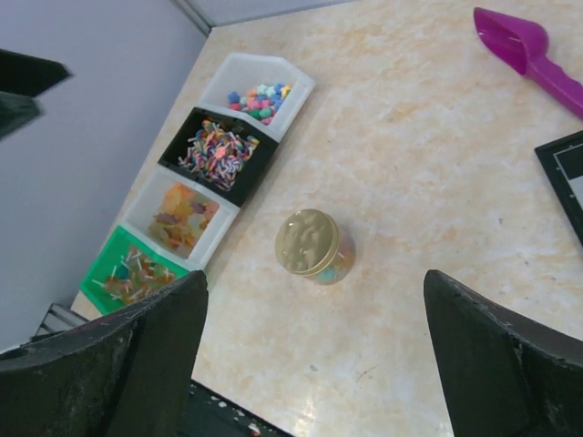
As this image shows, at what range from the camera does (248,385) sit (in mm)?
518

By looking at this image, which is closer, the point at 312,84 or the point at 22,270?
the point at 312,84

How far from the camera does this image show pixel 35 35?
75.3 cm

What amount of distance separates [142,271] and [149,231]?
70mm

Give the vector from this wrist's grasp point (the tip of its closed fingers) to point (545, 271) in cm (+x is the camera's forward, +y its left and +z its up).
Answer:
(23.3, -25.2, -3.3)

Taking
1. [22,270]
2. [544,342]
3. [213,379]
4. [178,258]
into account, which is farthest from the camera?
[22,270]

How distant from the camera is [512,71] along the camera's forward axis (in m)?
0.493

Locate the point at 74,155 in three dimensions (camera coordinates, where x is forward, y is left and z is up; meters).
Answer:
(0.829, 0.435, 0.127)

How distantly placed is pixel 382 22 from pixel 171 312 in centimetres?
68.5

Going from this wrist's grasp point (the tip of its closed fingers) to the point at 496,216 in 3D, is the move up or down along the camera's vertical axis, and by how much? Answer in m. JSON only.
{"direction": "up", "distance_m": 0.024}

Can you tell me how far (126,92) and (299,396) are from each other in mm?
740

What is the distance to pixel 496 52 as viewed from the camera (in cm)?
50.4

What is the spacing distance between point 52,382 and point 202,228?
23.62 inches

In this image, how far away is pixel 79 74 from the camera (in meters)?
0.815

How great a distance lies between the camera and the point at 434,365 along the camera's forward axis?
0.405 metres

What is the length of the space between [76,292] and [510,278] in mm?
836

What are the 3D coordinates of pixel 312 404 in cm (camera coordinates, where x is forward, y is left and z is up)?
(46.1, -2.6, -22.0)

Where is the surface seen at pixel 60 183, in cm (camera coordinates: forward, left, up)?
(81.7, 45.5, 6.9)

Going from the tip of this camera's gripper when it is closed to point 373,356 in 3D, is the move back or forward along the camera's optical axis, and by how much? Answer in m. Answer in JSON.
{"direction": "forward", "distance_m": 0.296}

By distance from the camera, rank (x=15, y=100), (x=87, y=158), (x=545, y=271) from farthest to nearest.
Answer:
(x=87, y=158) > (x=545, y=271) > (x=15, y=100)

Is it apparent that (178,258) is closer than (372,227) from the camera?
No

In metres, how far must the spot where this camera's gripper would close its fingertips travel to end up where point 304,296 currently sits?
0.387

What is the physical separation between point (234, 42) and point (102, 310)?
24.28 inches

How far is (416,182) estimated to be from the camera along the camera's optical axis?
504mm

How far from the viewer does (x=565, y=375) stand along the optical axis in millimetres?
59

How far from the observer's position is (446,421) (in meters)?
0.378

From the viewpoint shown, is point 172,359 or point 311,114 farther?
point 311,114
